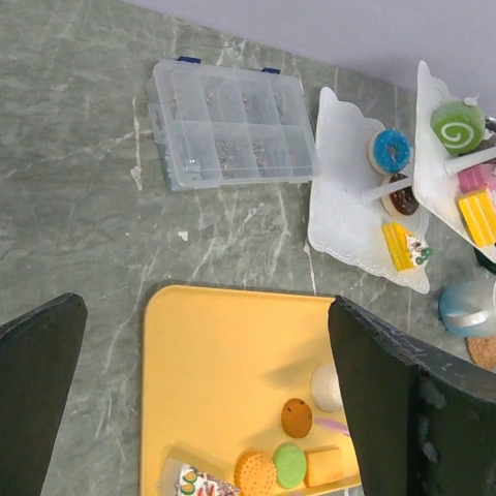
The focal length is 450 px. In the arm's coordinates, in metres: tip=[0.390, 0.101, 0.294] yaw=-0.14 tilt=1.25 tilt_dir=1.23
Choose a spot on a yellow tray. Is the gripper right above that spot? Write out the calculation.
Yellow tray: pixel (237, 343)
Where the gripper would land: (42, 353)
Offset right in the picture ≈ 0.198 m
Offset up in the picture ≈ 0.022 m
Picture right, in the arm's axes = (cos(yaw), sin(yaw)) = (cos(-0.14), sin(-0.14)) = (0.990, -0.140)
Picture up, in the arm's axes = (-sin(yaw), cos(yaw)) = (0.140, 0.990)
Move = offset right × picture right + offset up × picture up = 0.198 × (0.990, -0.140) + 0.022 × (0.140, 0.990) = (0.199, -0.006) m
Goal = tip + move = (0.390, 0.101) + (0.199, -0.006) = (0.589, 0.095) m
Length of the move = √(0.199² + (-0.006)²) = 0.199 m
Lined up (within 0.02 m)? 0.199 ≥ 0.02, so no
